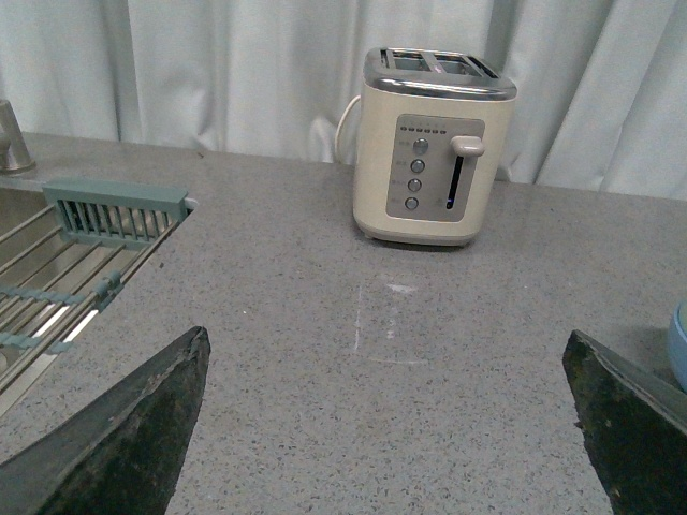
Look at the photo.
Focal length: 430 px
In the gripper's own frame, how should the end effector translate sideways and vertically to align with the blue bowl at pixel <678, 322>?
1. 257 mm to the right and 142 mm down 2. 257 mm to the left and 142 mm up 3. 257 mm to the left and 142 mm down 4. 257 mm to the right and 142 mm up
1.
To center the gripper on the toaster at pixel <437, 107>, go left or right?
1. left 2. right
2.
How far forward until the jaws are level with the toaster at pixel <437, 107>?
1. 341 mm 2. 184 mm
1.
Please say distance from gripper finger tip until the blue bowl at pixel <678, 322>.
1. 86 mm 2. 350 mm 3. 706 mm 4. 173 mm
2.
